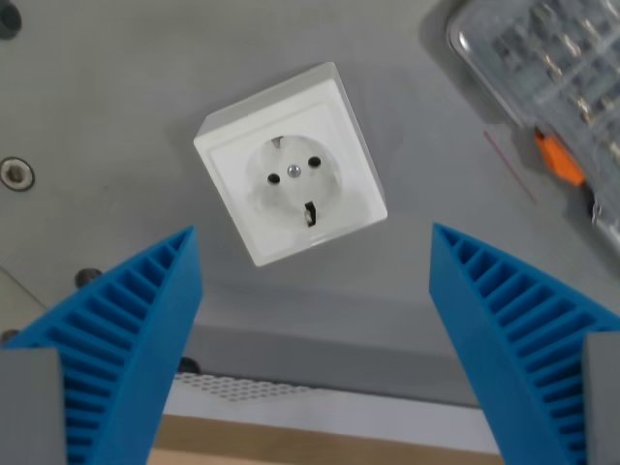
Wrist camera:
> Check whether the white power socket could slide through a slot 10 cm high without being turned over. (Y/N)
Y
